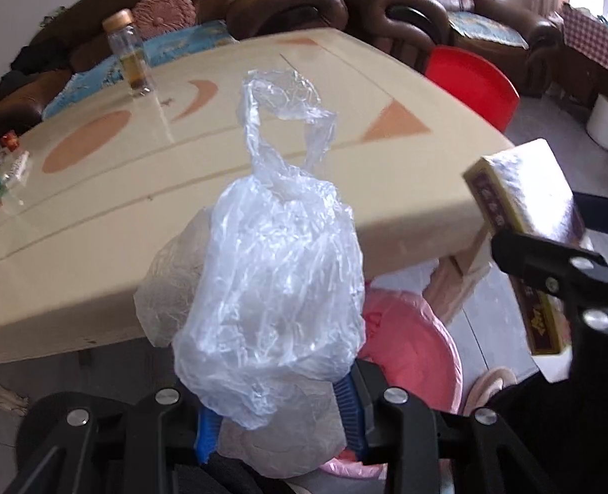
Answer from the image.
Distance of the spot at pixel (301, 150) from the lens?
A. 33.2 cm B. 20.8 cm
A
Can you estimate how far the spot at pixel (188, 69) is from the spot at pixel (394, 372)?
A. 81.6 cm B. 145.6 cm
A
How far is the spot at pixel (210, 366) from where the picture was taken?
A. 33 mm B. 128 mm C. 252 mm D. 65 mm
D
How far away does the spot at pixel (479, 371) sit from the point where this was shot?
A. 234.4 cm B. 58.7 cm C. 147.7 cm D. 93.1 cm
B
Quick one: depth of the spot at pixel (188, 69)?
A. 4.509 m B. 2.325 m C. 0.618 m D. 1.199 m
C
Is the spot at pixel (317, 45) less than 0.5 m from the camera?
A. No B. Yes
A
